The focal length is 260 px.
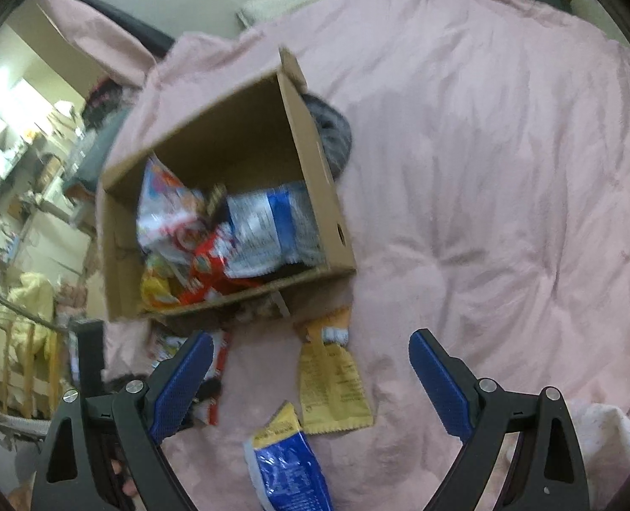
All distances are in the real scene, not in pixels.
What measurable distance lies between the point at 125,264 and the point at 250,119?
238mm

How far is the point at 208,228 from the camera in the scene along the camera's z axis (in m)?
0.247

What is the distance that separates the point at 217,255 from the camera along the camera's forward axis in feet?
0.713

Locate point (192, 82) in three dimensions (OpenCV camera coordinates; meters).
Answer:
(-0.414, -0.595, 0.675)

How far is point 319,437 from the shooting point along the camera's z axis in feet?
0.565

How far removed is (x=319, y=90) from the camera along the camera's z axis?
38.3cm

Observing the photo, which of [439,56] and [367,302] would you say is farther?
[439,56]

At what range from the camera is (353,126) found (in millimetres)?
307

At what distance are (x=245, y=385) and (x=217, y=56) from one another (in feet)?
3.334

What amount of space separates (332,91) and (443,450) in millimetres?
474

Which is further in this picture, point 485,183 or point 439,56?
point 439,56

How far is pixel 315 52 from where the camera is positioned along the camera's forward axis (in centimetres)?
47.2

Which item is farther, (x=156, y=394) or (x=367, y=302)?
(x=367, y=302)

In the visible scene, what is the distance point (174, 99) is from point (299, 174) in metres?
0.688

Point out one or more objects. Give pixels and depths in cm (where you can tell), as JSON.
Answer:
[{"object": "box", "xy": [325, 199]}, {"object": "yellow packet", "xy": [334, 385], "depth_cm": 17.9}, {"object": "blue packet", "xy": [292, 474], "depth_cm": 13.9}, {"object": "grey striped cloth", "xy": [330, 132], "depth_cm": 28.0}, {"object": "railing", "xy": [29, 374]}]

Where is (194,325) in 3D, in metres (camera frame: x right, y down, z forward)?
(-0.143, 0.082, 0.277)

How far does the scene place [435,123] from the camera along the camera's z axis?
251mm

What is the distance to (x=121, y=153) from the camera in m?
0.483
